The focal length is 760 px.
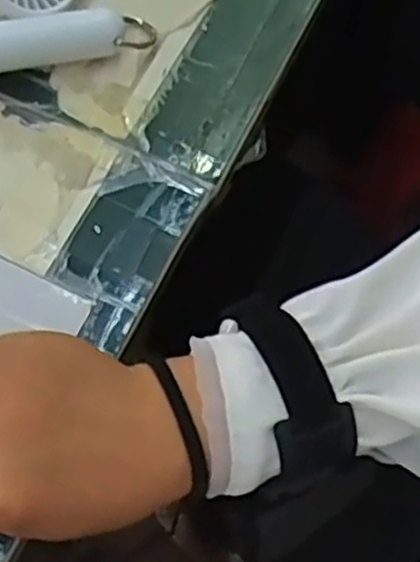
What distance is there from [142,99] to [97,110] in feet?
0.081

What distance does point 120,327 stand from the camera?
1.149 feet

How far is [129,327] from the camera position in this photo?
1.151ft

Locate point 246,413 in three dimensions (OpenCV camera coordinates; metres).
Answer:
(0.014, 0.052, 0.300)

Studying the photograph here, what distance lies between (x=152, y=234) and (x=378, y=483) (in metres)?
0.156

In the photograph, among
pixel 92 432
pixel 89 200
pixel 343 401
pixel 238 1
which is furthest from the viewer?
pixel 238 1

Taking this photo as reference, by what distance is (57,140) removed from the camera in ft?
1.258

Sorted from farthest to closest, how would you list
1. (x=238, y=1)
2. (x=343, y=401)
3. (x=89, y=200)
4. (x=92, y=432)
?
(x=238, y=1), (x=89, y=200), (x=343, y=401), (x=92, y=432)

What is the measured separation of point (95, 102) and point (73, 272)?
0.315 ft

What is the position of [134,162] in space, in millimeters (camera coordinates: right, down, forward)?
(-39, -60, 381)

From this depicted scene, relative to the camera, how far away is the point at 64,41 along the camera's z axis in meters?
0.381

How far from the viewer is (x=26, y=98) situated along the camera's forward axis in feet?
1.287

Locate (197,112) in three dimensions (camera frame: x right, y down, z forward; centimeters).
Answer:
(-0.7, -8.7, 39.1)

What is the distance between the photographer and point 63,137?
1.261 ft

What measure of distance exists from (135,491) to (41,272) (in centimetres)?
12.2

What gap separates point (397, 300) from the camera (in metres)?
0.314

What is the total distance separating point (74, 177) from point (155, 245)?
55 millimetres

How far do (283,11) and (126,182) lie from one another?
0.134 meters

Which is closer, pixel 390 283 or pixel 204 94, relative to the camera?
pixel 390 283

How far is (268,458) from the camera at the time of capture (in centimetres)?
30.5

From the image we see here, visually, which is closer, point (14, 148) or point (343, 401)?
point (343, 401)

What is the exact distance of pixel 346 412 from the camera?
1.019 feet
